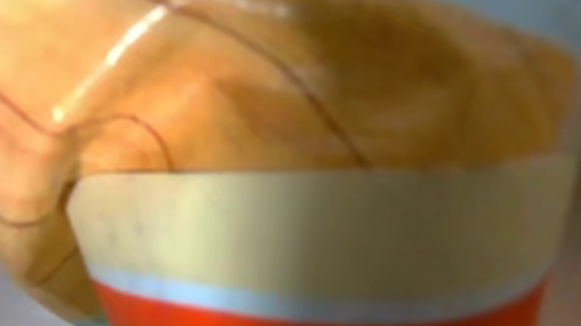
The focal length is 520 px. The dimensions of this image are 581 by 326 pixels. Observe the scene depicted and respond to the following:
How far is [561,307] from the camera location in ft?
0.415

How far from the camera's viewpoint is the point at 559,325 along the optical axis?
128 millimetres

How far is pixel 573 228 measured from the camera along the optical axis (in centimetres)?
12.1

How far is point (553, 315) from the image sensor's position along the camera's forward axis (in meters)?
0.127
